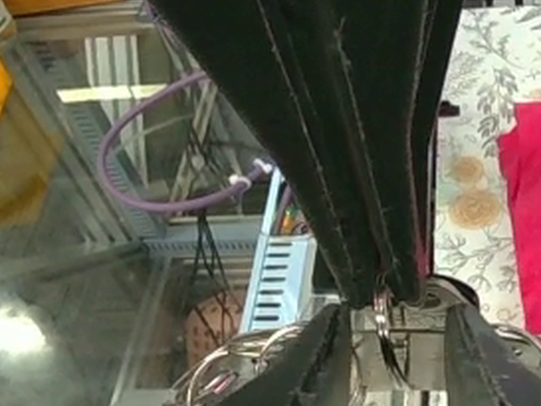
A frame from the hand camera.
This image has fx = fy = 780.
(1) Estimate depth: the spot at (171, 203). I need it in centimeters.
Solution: Approximately 63.7 centimeters
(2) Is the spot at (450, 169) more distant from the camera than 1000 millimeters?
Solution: No
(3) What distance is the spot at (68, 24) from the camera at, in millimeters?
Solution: Approximately 859 millimeters
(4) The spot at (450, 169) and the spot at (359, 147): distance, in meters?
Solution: Approximately 0.496 meters
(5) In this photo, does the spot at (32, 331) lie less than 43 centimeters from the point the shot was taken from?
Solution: No
